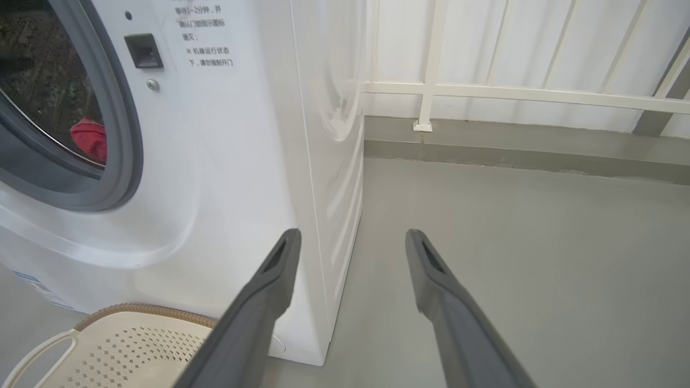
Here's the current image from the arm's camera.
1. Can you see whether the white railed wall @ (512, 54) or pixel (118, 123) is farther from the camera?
When the white railed wall @ (512, 54) and pixel (118, 123) are compared by camera distance, the farther is the white railed wall @ (512, 54).
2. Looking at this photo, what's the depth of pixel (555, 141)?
Relative to the camera, pixel (555, 141) sits at a depth of 100.3 centimeters.
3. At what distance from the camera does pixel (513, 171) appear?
Seen from the camera, pixel (513, 171) lies at a depth of 97.8 centimeters.
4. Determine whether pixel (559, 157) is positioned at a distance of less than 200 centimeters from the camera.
Yes.
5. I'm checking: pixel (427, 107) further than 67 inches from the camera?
No.
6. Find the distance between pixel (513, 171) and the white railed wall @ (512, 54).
The distance of pixel (513, 171) from the white railed wall @ (512, 54) is about 45.4 centimeters.
